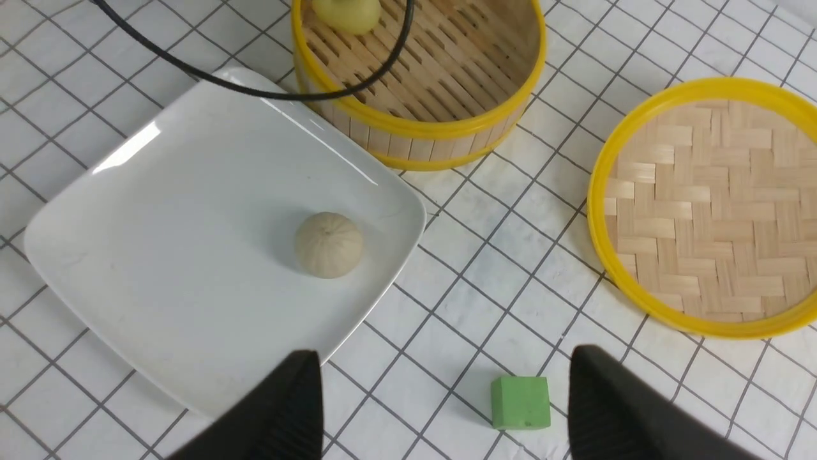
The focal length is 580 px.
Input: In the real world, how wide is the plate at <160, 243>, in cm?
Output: 24.4cm
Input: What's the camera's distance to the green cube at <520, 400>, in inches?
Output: 16.1in
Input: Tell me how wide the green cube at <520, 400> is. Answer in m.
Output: 0.042m
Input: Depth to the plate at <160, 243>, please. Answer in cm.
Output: 45.7cm
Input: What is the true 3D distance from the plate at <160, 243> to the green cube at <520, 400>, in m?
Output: 0.300m
